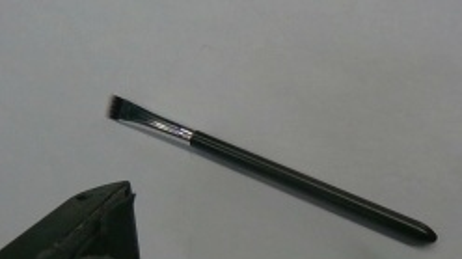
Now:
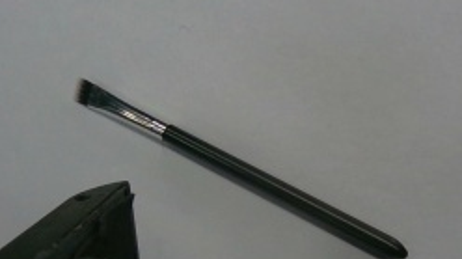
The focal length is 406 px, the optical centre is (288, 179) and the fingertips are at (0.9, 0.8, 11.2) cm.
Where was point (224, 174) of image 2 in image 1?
[251, 174]
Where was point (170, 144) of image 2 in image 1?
[198, 149]
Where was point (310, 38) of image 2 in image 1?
[325, 48]
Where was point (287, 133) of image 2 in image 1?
[310, 133]
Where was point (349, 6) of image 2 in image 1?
[360, 18]
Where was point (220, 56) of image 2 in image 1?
[241, 69]
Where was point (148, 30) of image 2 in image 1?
[172, 50]
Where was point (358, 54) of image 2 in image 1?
[372, 60]
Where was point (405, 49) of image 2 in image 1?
[416, 52]
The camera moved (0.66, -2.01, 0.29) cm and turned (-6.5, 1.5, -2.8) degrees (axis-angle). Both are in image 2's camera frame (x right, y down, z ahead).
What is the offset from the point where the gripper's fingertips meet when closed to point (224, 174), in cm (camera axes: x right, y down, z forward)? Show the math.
In image 1: (251, 174)
Lens distortion: small
Without the rotation = (251, 174) rotated by (6.5, -1.5, 2.8) degrees = (241, 126)
Disparity in y = 126 - 174 = -48 px
Pixels from centre = 126 - 179 = -53 px
Depth = (focal length × move down - pixels from centre × move ahead) / disparity = (406 × (-2.01) - (-53) × 0.29) / (-48) = (-816.06 - (-15.37)) / (-48) = -800.69 / (-48) = 16.7 cm
Right of the camera = (x - centre x) × depth / focal length = (224 - 288) × 16.7 / 406 = -2.6 cm
Down from the camera = (y - centre y) × depth / focal length = (174 - 179) × 16.7 / 406 = -0.2 cm
From the fingertips = (right, down, depth) - fingertips = (-2.6, -0.2, 16.7) - (0.9, 0.8, 11.2) = (-3.5, -1.0, 5.5) cm
Is that point where the fingertips would close? no
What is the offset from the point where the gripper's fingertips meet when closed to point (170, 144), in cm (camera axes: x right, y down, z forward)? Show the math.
In image 1: (198, 149)
Lens distortion: small
Without the rotation = (198, 149) rotated by (6.5, -1.5, 2.8) degrees = (188, 97)
Disparity in y = 97 - 144 = -47 px
Pixels from centre = 97 - 179 = -82 px
Depth = (focal length × move down - pixels from centre × move ahead) / disparity = (406 × (-2.01) - (-82) × 0.29) / (-47) = (-816.06 - (-23.78)) / (-47) = -792.28 / (-47) = 16.9 cm
Right of the camera = (x - centre x) × depth / focal length = (170 - 288) × 16.9 / 406 = -4.9 cm
Down from the camera = (y - centre y) × depth / focal length = (144 - 179) × 16.9 / 406 = -1.5 cm
From the fingertips = (right, down, depth) - fingertips = (-4.9, -1.5, 16.9) - (0.9, 0.8, 11.2) = (-5.8, -2.3, 5.7) cm
Is that point where the fingertips would close? no
